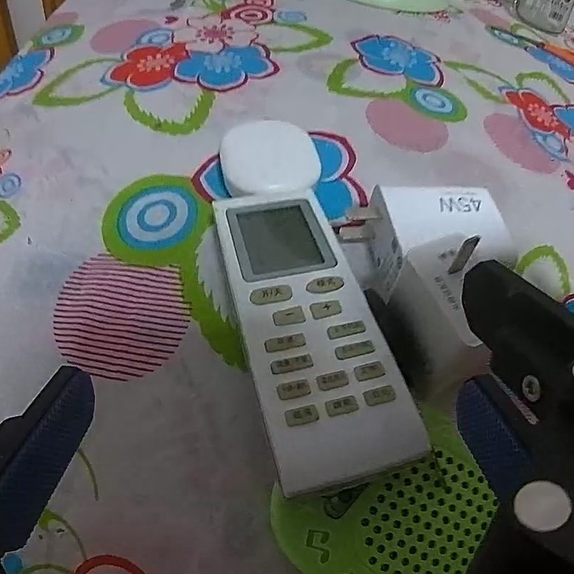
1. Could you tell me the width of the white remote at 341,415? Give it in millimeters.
Around 42 millimeters across.
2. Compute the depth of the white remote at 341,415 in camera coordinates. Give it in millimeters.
Looks like 116 millimeters.
